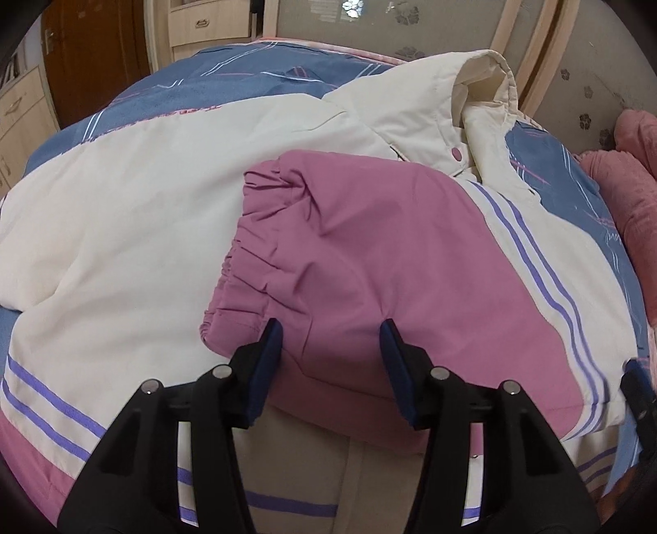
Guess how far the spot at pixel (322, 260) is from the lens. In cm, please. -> Looks like 11.0 cm.
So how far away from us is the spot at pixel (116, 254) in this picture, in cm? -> It's roughly 9.8 cm from the lens.
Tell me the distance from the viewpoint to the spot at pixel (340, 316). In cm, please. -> Close to 10.3 cm.
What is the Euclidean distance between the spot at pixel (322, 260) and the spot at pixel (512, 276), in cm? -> ~11.7 cm
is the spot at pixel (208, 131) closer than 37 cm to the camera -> yes
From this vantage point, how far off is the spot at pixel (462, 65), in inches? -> I'd estimate 6.7 in.
